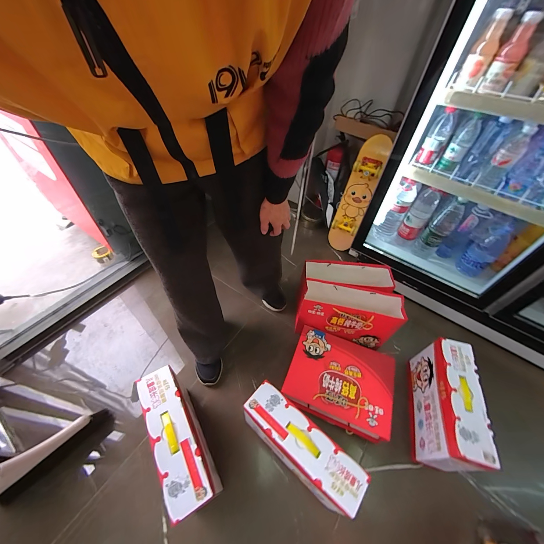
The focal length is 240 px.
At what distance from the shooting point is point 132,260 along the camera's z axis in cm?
116.3

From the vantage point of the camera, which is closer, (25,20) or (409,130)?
(25,20)

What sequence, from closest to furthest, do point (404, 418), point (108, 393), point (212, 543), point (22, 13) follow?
point (22, 13), point (212, 543), point (404, 418), point (108, 393)

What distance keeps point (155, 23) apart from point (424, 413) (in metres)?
1.013

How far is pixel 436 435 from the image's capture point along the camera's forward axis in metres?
0.675

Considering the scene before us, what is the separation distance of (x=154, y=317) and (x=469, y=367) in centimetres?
159.3

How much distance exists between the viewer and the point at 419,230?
43.07 inches

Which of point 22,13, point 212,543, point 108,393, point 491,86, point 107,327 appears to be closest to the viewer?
point 22,13

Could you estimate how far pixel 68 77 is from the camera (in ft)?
0.531

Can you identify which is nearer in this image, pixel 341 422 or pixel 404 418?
pixel 341 422

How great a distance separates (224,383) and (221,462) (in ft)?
0.752

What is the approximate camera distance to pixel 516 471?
0.822m

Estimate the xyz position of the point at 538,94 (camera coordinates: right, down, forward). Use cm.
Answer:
(73.8, -49.1, 66.5)

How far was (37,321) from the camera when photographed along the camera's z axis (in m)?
0.938

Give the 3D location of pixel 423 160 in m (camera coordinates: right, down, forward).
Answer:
(0.574, -0.425, 0.912)

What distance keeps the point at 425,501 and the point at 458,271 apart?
859 mm

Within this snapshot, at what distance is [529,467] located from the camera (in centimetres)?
82.1

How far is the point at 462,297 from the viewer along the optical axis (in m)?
1.004

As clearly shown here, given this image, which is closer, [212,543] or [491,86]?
[212,543]

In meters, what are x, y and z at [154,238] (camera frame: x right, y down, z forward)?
(-0.252, -0.072, 0.517)

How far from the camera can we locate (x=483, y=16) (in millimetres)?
641

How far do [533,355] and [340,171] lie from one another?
1.153 meters

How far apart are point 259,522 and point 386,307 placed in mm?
745
